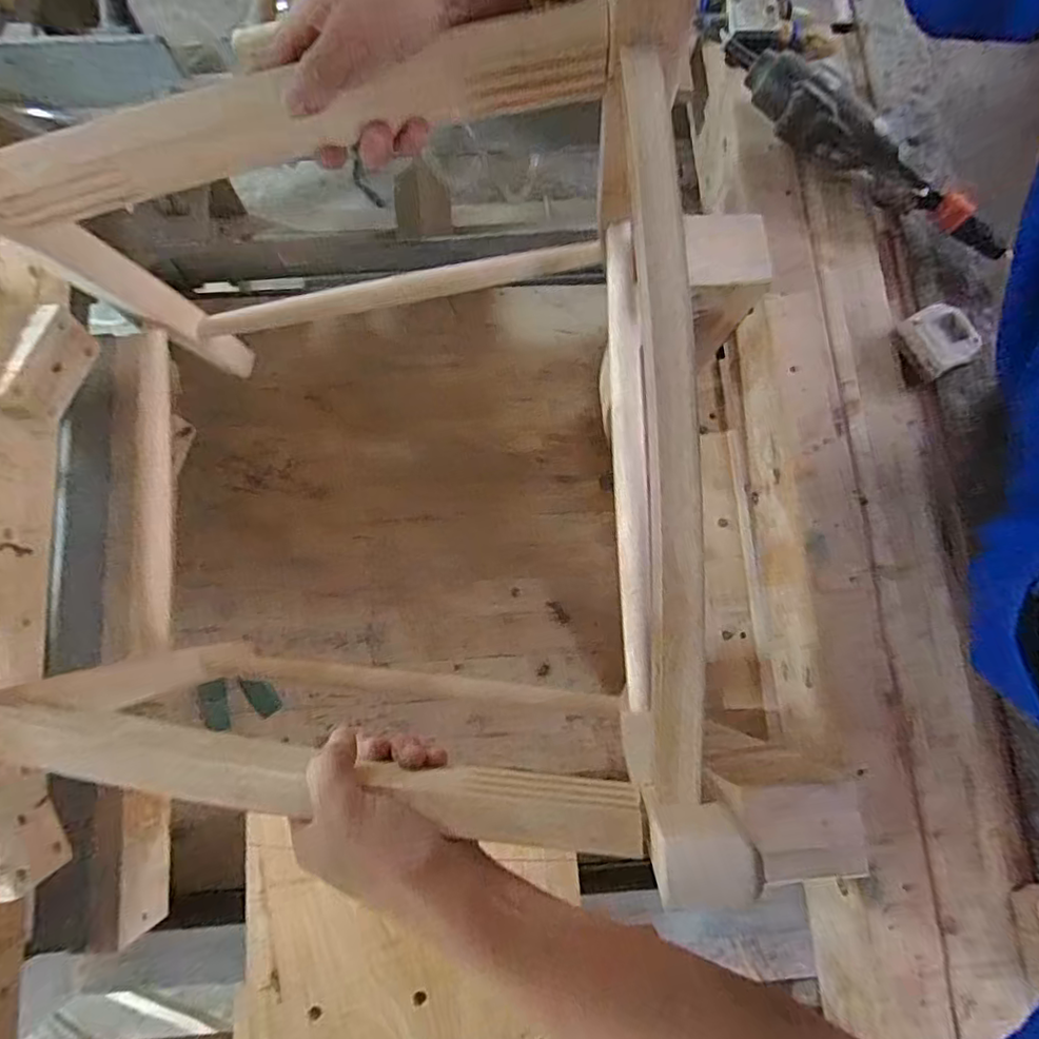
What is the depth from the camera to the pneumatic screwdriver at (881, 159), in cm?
49.4
